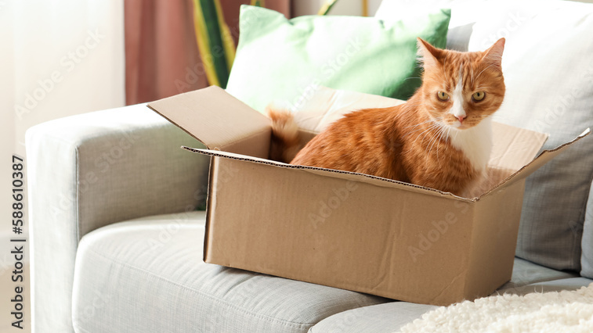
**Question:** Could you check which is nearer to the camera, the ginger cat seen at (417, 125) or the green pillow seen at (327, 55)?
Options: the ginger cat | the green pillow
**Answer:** the ginger cat

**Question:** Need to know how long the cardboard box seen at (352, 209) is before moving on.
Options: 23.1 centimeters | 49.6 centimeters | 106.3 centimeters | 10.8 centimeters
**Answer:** 49.6 centimeters

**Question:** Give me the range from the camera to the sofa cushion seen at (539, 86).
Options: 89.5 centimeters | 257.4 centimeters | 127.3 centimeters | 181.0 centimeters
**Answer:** 181.0 centimeters

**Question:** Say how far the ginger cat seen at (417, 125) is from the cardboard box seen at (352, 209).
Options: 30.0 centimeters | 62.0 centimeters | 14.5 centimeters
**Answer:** 14.5 centimeters

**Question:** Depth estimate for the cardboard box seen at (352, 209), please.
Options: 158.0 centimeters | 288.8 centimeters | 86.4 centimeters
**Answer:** 158.0 centimeters

